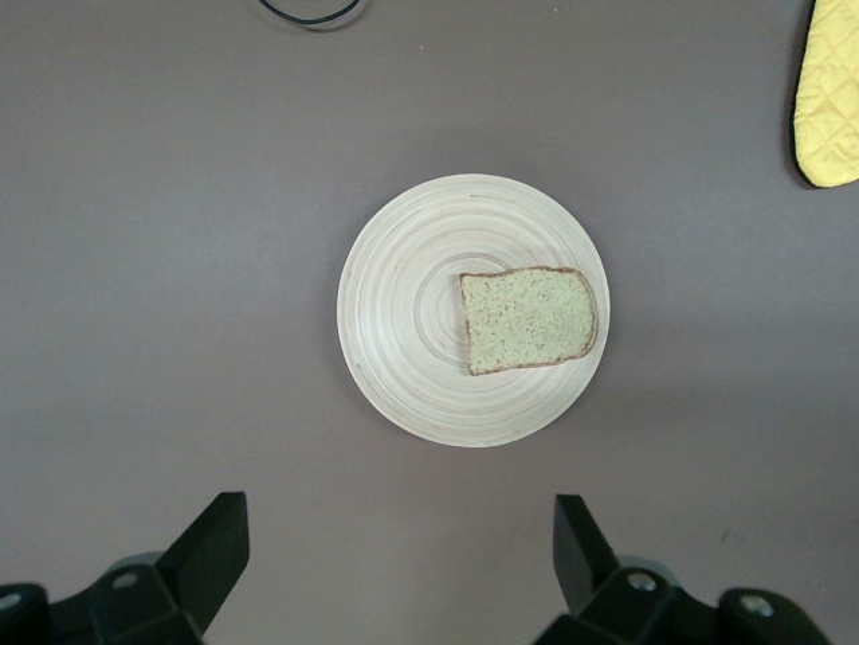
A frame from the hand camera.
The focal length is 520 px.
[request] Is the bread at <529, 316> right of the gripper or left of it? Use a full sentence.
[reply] Compared with the jaws, the bread at <529, 316> is off to the right.
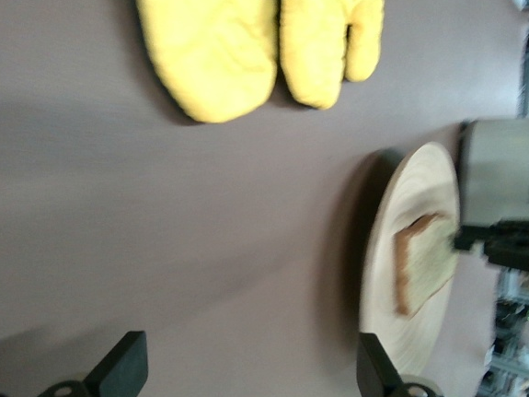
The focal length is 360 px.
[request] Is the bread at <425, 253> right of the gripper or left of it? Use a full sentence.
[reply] Compared with the jaws, the bread at <425, 253> is off to the right.
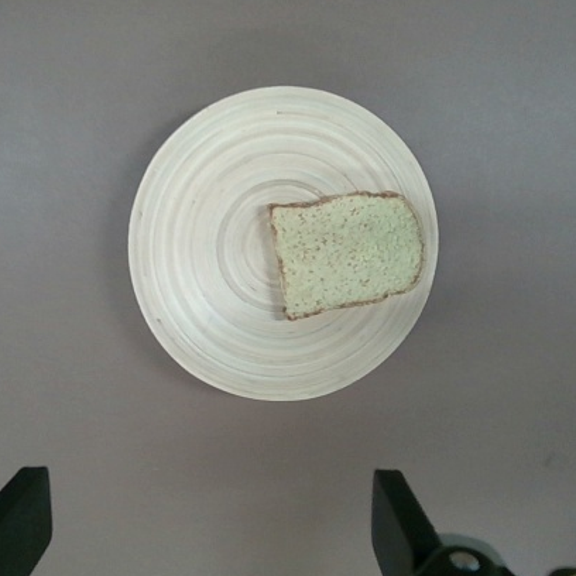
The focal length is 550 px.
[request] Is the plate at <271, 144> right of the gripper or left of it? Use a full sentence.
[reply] Compared with the jaws, the plate at <271, 144> is off to the right.
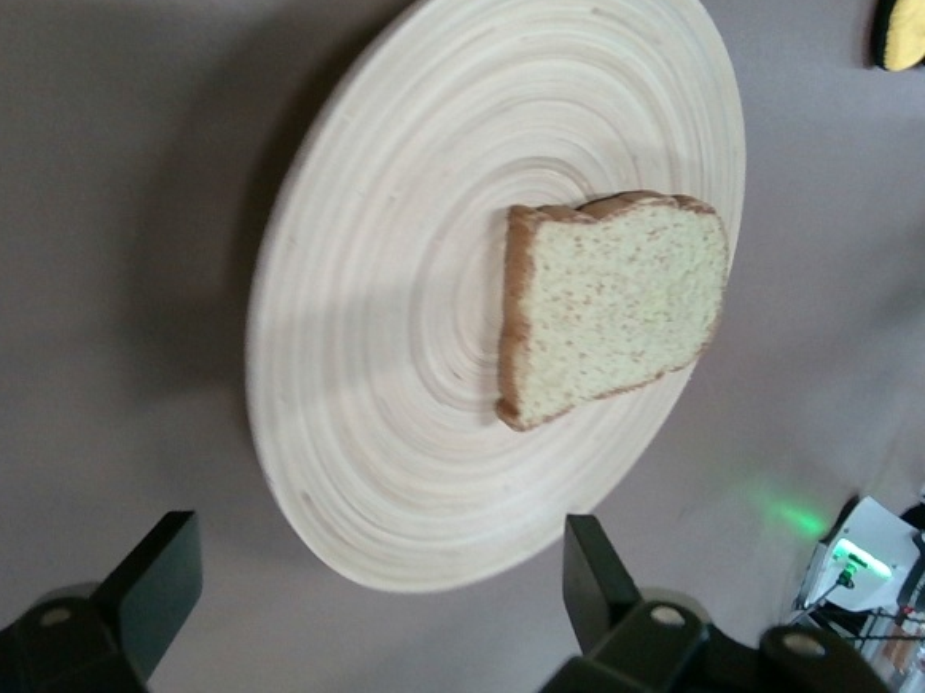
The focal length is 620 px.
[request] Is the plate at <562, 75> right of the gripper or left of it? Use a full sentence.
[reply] Compared with the jaws, the plate at <562, 75> is off to the right.
